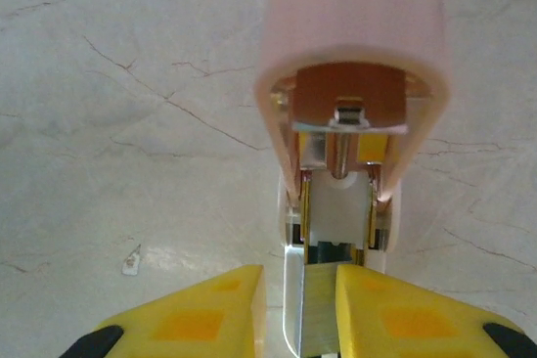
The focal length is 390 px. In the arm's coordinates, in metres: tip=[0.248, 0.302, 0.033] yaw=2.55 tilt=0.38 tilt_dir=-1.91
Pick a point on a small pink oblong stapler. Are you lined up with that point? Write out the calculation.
Small pink oblong stapler: pixel (352, 90)
Spot straight below the gripper: (299, 283)
Offset right in the picture ≈ 0.011 m
Offset up in the picture ≈ 0.045 m
Picture right, in the arm's axes = (cos(yaw), sin(yaw)) = (cos(2.55), sin(2.55)) = (-0.830, 0.558)
Picture up, in the arm's axes = (-sin(yaw), cos(yaw)) = (-0.558, -0.830)
Move = offset right · picture right + offset up · picture up = 0.011 · (-0.830, 0.558) + 0.045 · (-0.558, -0.830) = (-0.034, -0.031) m
New position = tip + move = (0.248, 0.302) + (-0.034, -0.031) = (0.214, 0.271) m
Distance to move = √((-0.034)² + (-0.031)²) = 0.046 m
Lined up (within 0.02 m)? 0.046 ≥ 0.02, so no
